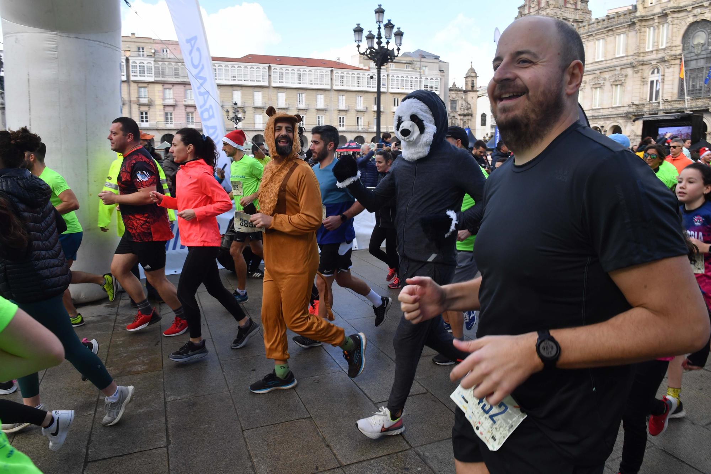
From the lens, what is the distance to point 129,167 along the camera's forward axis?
4930mm

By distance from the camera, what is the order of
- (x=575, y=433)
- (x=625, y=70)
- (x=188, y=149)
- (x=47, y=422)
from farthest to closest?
1. (x=625, y=70)
2. (x=188, y=149)
3. (x=47, y=422)
4. (x=575, y=433)

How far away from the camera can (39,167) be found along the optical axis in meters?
4.74

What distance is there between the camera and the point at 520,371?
124 cm

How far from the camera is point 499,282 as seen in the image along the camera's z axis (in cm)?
148

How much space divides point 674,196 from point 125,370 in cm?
440

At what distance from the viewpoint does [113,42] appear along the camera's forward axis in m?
6.27

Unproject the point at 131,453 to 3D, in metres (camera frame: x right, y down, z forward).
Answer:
(-1.41, 1.36, 3.07)

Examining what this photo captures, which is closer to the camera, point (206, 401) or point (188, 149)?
point (206, 401)

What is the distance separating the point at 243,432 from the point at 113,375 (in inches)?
64.3

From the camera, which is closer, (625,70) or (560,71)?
(560,71)

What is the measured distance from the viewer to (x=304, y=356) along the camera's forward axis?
460cm

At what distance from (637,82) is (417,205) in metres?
61.9

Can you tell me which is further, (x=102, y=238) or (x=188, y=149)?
(x=102, y=238)

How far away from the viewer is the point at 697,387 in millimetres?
3957

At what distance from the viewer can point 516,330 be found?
146 cm

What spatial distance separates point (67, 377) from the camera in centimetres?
420

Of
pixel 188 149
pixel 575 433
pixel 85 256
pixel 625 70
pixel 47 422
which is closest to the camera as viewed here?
pixel 575 433

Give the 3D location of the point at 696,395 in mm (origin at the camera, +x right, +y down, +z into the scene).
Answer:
(2654, 1232, 3814)

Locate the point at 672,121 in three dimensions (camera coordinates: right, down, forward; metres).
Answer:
(18.20, -6.62, 28.22)

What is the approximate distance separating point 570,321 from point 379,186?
245cm

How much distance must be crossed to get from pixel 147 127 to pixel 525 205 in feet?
242

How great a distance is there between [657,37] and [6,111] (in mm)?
62620
